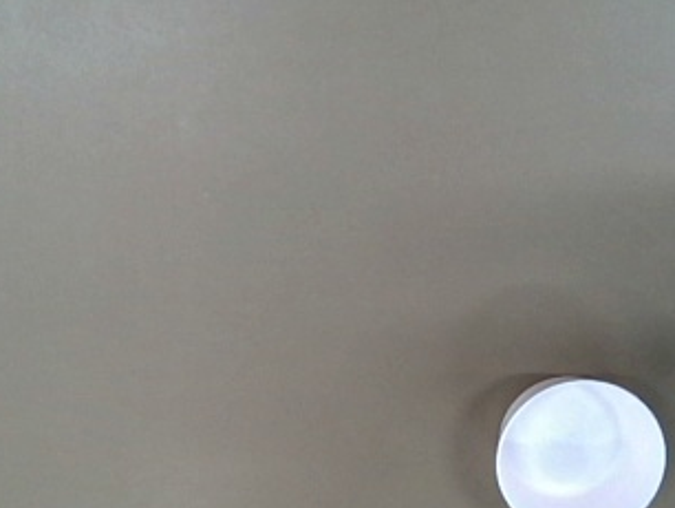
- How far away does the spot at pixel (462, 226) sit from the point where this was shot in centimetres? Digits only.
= 62.3
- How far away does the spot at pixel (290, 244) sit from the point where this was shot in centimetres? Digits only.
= 62.3
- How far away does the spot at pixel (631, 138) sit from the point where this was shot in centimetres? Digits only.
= 61.5
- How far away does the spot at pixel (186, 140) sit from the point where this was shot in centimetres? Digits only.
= 60.9
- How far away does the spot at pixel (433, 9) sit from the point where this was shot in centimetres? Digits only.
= 59.7
